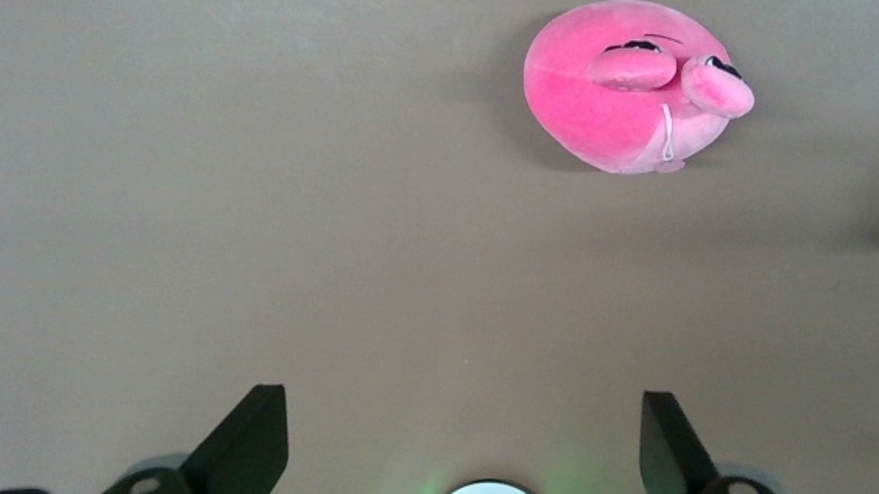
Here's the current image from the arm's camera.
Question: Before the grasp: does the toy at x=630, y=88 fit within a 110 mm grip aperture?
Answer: nope

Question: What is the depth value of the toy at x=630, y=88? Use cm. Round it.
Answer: 45

